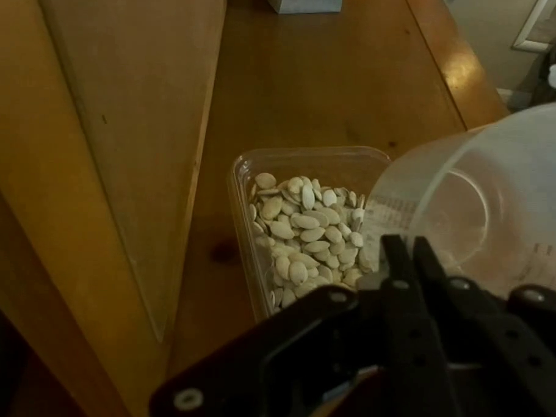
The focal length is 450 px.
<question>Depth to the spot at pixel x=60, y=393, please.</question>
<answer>Approx. 29.4 cm</answer>
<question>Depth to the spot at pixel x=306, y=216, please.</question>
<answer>Approx. 35.3 cm</answer>
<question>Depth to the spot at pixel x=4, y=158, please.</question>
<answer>Approx. 10.7 cm</answer>
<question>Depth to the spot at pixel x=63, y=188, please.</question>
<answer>Approx. 13.7 cm</answer>
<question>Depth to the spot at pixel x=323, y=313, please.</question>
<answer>Approx. 11.2 cm</answer>
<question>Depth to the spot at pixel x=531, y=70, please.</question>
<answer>Approx. 242.6 cm</answer>
